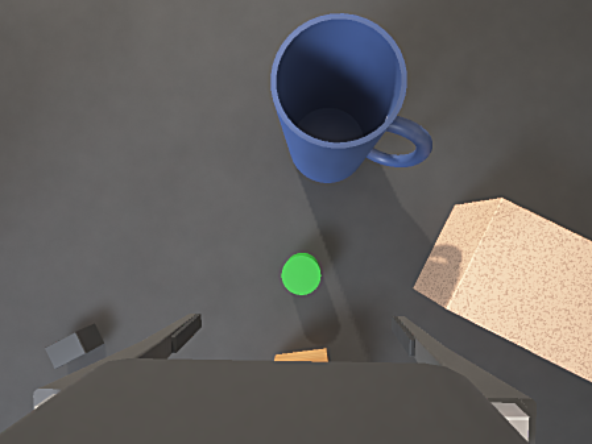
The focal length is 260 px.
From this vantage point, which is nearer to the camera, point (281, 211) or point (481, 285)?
point (481, 285)

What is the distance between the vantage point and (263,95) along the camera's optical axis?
0.252m

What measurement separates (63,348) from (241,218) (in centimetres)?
19.6

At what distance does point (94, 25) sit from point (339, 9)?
24.4cm

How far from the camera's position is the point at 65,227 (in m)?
0.264

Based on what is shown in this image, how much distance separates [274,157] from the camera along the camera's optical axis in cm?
25.0

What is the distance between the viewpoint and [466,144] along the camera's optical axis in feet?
0.775

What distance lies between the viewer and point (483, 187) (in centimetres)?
23.4

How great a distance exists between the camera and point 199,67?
0.844 ft

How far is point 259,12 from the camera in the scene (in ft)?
0.834

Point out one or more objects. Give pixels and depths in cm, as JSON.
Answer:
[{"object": "block", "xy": [74, 345], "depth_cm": 23.8}, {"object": "box", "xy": [543, 291], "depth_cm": 17.0}, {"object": "mug", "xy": [342, 96], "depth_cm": 21.8}, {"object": "cylinder", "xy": [301, 274], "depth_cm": 22.0}]

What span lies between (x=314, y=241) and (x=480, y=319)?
0.465 ft

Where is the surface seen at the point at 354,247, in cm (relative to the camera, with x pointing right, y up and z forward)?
(5.7, -2.4, 24.2)

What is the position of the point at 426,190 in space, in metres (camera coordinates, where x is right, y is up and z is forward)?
(0.125, 0.030, 0.238)

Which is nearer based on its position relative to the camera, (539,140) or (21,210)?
(539,140)

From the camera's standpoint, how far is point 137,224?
258mm

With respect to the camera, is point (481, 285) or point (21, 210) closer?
point (481, 285)

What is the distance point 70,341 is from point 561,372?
1.478ft
